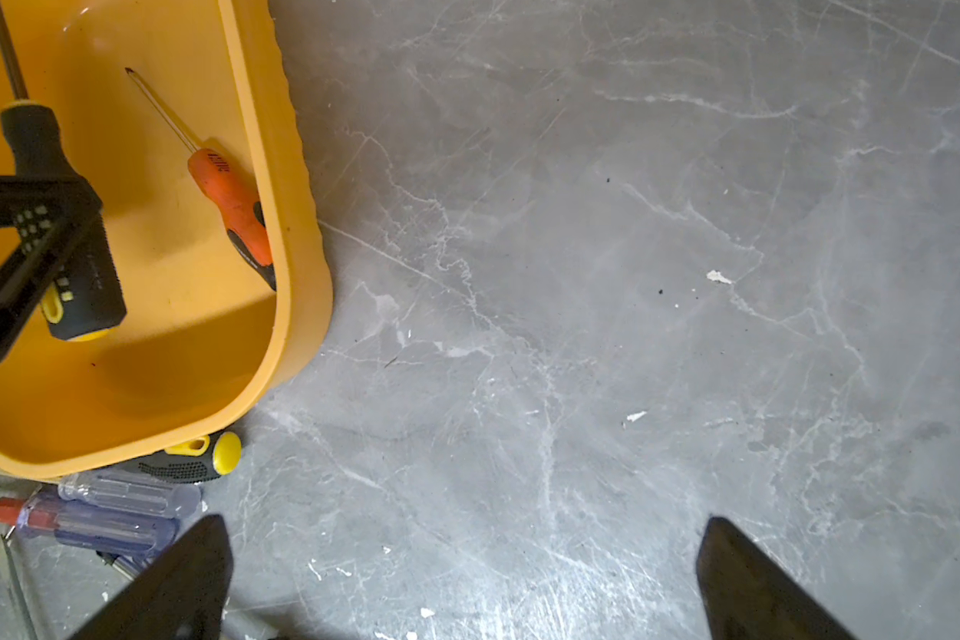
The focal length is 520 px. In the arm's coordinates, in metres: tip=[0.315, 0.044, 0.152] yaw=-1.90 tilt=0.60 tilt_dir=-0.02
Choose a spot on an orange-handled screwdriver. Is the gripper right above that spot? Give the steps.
Orange-handled screwdriver: at (234, 199)
Going straight down, the gripper lands at: (513, 399)
Offset right in the picture: about -0.134 m
Offset up in the picture: about 0.087 m
Picture right, in the arm's axes = (cos(yaw), sin(yaw)) = (cos(-1.90), sin(-1.90)) = (-0.323, -0.946)
Picture up, in the arm's axes = (-sin(yaw), cos(yaw)) = (0.946, -0.323)
Move = offset right * picture right + offset up * picture up = -0.134 * (-0.323, -0.946) + 0.087 * (0.946, -0.323) = (0.126, 0.099) m
Goal = tip + move = (0.315, 0.044) + (0.126, 0.099) = (0.441, 0.143) m
Distance to move = sqrt(0.126^2 + 0.099^2) = 0.160 m
Lined up (within 0.02 m)? 0.160 >= 0.02, so no
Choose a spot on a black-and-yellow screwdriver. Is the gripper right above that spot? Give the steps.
Black-and-yellow screwdriver: at (30, 138)
Going straight down, the gripper lands at: (513, 399)
Offset right in the picture: about -0.197 m
Offset up in the picture: about 0.104 m
Picture right, in the arm's axes = (cos(yaw), sin(yaw)) = (cos(-1.90), sin(-1.90)) = (-0.323, -0.946)
Picture up, in the arm's axes = (-sin(yaw), cos(yaw)) = (0.946, -0.323)
Move = offset right * picture right + offset up * picture up = -0.197 * (-0.323, -0.946) + 0.104 * (0.946, -0.323) = (0.162, 0.153) m
Goal = tip + move = (0.315, 0.044) + (0.162, 0.153) = (0.477, 0.197) m
Distance to move = sqrt(0.162^2 + 0.153^2) = 0.223 m
Lined up (within 0.02 m)? 0.223 >= 0.02, so no
